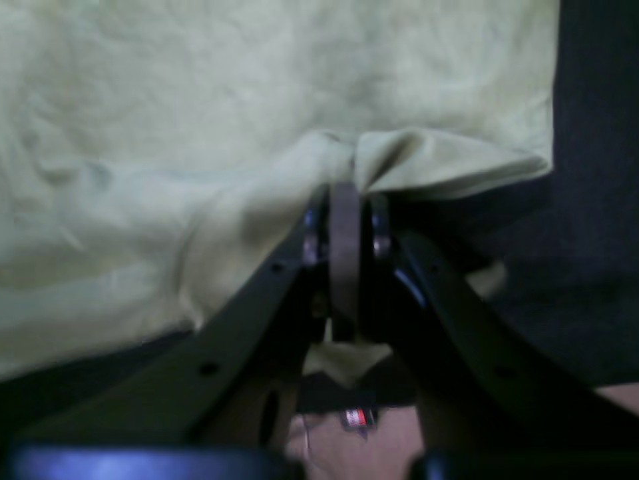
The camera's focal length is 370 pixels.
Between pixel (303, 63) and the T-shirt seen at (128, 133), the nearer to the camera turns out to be pixel (303, 63).
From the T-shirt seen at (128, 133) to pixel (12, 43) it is 0.112 m.
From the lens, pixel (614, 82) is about 0.147 m away.
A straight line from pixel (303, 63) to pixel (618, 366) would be 0.221 m long.
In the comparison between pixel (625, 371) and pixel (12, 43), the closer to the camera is pixel (625, 371).
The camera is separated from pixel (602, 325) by 0.162 m.
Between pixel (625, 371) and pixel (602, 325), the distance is 0.025 m.
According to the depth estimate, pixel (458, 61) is 0.169 m from the camera.
